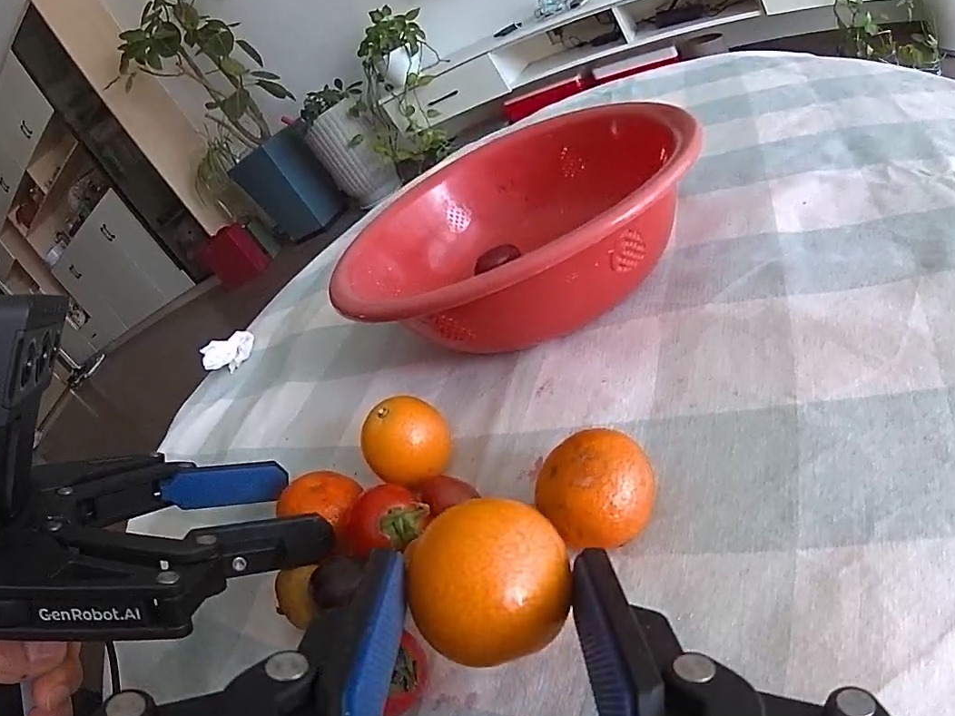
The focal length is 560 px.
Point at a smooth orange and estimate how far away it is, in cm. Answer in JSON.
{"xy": [487, 568], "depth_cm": 11.3}
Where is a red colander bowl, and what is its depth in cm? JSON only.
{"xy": [583, 187], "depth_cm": 31.3}
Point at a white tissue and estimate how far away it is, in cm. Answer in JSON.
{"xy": [235, 351], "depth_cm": 43.1}
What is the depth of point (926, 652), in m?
0.10
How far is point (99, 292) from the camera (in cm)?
356.7
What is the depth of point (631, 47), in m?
1.56
